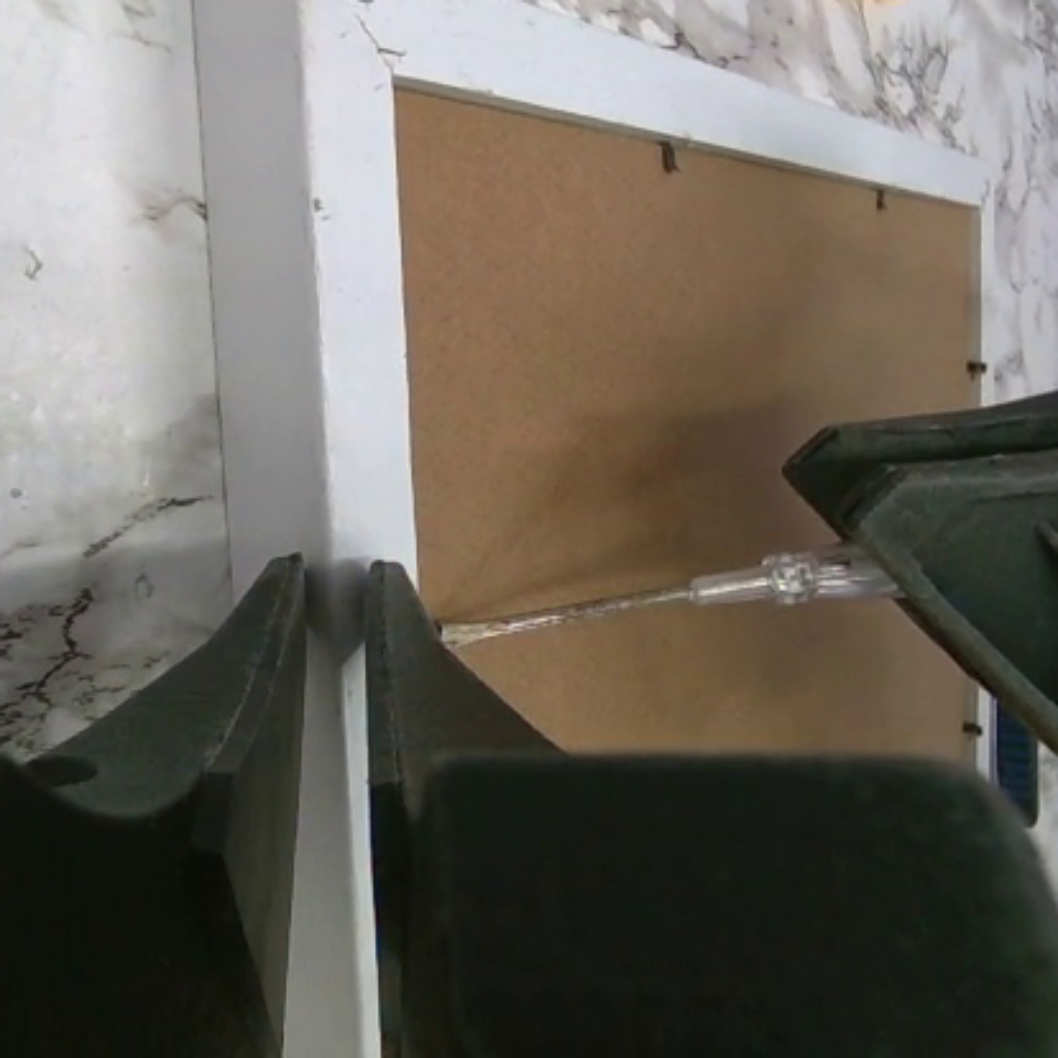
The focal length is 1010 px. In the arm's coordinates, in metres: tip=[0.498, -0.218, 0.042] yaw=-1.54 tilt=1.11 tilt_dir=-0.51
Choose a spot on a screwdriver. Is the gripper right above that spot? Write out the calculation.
Screwdriver: at (788, 578)
Where the gripper would land: (338, 584)
Offset right in the image ~ 0.095 m
Offset up in the image ~ -0.005 m
Image right, in the arm's axes = (cos(yaw), sin(yaw)) = (cos(-1.54), sin(-1.54)) = (0.031, -1.000)
Image up, in the arm's axes = (-sin(yaw), cos(yaw)) = (1.000, 0.031)
Move = offset right * image right + offset up * image up = 0.095 * (0.031, -1.000) + (-0.005) * (1.000, 0.031) = (-0.002, -0.095) m
Target = tip + move = (0.498, -0.218) + (-0.002, -0.095) = (0.496, -0.313) m
Length of the move = sqrt((-0.002)**2 + (-0.095)**2) = 0.095 m
Lined up (within 0.02 m)? 0.095 >= 0.02, so no
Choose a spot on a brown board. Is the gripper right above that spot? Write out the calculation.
Brown board: at (635, 328)
Where the gripper would land: (338, 584)
Offset right in the image ~ 0.080 m
Offset up in the image ~ 0.046 m
Image right, in the arm's axes = (cos(yaw), sin(yaw)) = (cos(-1.54), sin(-1.54)) = (0.031, -1.000)
Image up, in the arm's axes = (-sin(yaw), cos(yaw)) = (1.000, 0.031)
Move = offset right * image right + offset up * image up = 0.080 * (0.031, -1.000) + 0.046 * (1.000, 0.031) = (0.048, -0.079) m
Target = tip + move = (0.498, -0.218) + (0.048, -0.079) = (0.546, -0.297) m
Length of the move = sqrt(0.048**2 + (-0.079)**2) = 0.092 m
Lined up (within 0.02 m)? 0.092 >= 0.02, so no
